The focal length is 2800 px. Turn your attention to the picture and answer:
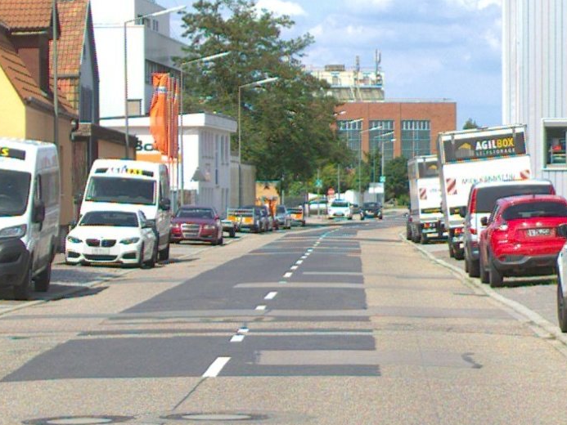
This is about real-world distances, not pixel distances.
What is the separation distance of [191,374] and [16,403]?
3.29 metres

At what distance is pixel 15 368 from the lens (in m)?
26.2

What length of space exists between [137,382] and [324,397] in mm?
2391

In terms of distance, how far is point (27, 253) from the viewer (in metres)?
43.0

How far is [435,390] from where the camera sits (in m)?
22.5

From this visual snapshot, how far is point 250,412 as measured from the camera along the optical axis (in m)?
20.0

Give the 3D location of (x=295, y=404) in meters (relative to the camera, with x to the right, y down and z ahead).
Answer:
(0.09, 1.42, 20.91)

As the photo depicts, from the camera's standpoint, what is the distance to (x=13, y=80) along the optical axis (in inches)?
2924

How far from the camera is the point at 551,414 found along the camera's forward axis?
2053 centimetres

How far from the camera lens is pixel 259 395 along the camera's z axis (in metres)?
21.7

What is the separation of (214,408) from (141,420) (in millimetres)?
877

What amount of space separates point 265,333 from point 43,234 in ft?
40.5

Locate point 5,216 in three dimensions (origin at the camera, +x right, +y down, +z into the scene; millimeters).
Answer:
(-4270, 65, 43195)

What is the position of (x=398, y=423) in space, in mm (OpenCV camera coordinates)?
(794, 1446, 19301)

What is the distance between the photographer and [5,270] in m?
42.6

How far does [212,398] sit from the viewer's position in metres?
21.1
